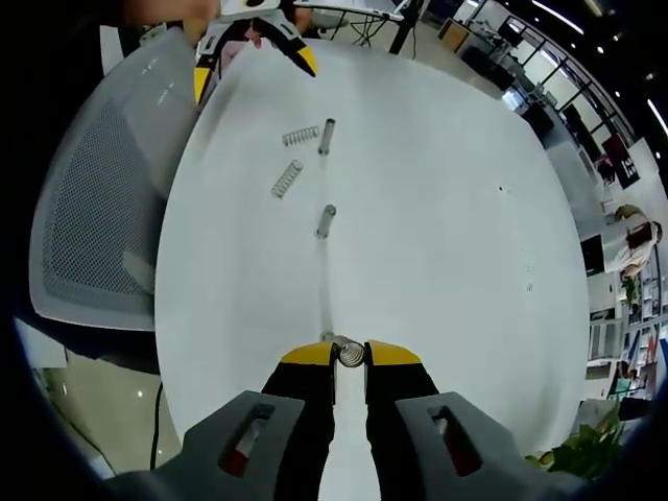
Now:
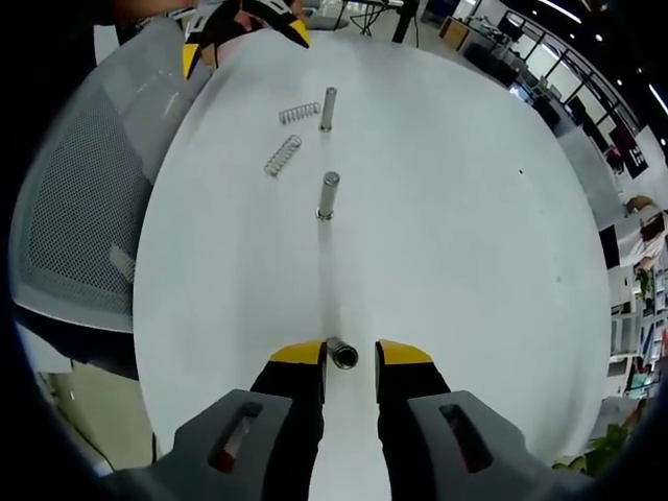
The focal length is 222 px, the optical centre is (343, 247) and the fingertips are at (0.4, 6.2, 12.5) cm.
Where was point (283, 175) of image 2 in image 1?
[286, 196]
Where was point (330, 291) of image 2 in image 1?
[326, 300]
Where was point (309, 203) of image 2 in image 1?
[308, 221]
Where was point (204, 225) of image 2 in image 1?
[218, 240]
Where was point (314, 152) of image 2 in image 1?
[314, 175]
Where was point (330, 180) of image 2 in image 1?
[329, 211]
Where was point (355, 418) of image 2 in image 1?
[343, 418]
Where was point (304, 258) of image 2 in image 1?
[305, 270]
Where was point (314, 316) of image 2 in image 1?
[313, 321]
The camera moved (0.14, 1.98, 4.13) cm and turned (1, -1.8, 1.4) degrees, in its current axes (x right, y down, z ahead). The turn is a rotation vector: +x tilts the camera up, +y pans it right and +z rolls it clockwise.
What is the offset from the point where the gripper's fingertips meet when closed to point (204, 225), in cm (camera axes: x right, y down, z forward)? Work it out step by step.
In image 1: (218, 240)
Lens distortion: too large to triangulate
Depth: about 17.9 cm
Right of the camera: about -13.1 cm
Down from the camera: about -2.0 cm
From the fingertips = (right, down, depth) - fingertips = (-13.1, -2.0, 17.9) - (0.4, 6.2, 12.5) = (-13.5, -8.2, 5.4) cm
If I closed now, would that point be between the fingertips? no
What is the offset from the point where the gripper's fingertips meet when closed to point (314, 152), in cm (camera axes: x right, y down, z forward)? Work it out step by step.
In image 1: (314, 175)
Lens distortion: too large to triangulate
Depth: about 22.5 cm
Right of the camera: about -3.1 cm
Down from the camera: about -10.3 cm
From the fingertips = (right, down, depth) - fingertips = (-3.1, -10.3, 22.5) - (0.4, 6.2, 12.5) = (-3.5, -16.5, 10.0) cm
If I closed now, would that point be between the fingertips? no
